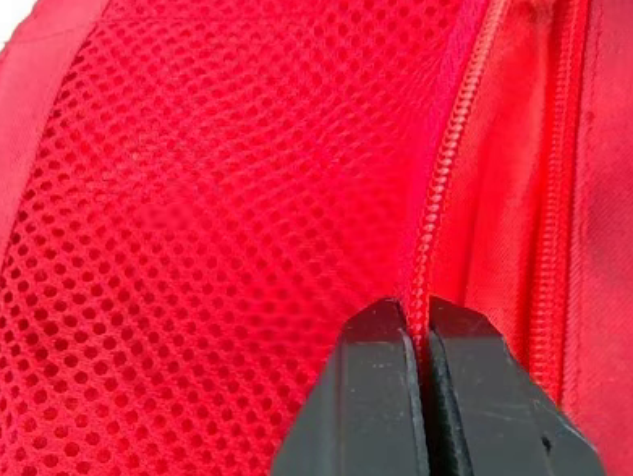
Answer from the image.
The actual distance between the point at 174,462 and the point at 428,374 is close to 2.1 in.
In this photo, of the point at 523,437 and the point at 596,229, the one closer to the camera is the point at 523,437.
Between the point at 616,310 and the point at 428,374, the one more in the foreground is the point at 428,374.
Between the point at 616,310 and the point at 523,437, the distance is 2.2 in.
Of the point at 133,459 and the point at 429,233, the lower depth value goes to the point at 429,233.
